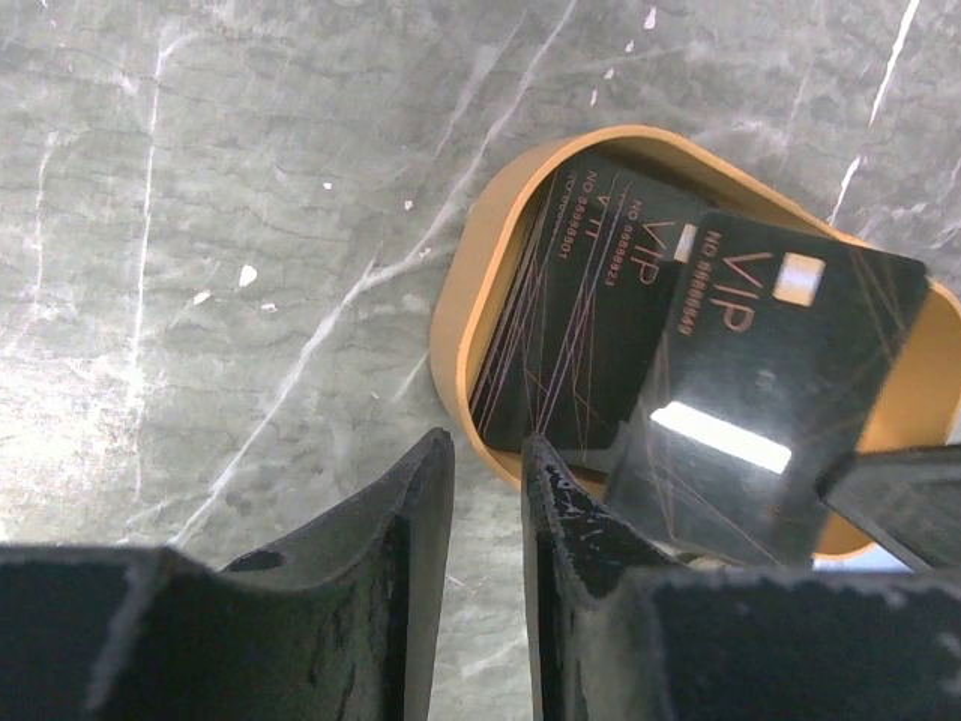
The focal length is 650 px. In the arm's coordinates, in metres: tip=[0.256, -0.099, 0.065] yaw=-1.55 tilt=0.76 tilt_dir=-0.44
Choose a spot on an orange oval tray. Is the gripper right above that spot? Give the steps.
Orange oval tray: at (457, 338)
Where the gripper would land: (436, 394)
Offset right in the picture ≈ 0.000 m
Offset up in the picture ≈ 0.020 m
Picture right, in the arm's axes = (cos(yaw), sin(yaw)) = (cos(-1.55), sin(-1.55)) = (0.021, -1.000)
Picture up, in the arm's axes = (-sin(yaw), cos(yaw)) = (1.000, 0.021)
Move = offset right × picture right + offset up × picture up = 0.000 × (0.021, -1.000) + 0.020 × (1.000, 0.021) = (0.020, 0.000) m
Goal = tip + move = (0.256, -0.099) + (0.020, 0.000) = (0.276, -0.099) m
Distance to move = √(0.020² + 0.000²) = 0.02000 m
Lined up (within 0.02 m)? 0.02000 ≥ 0.02, so no
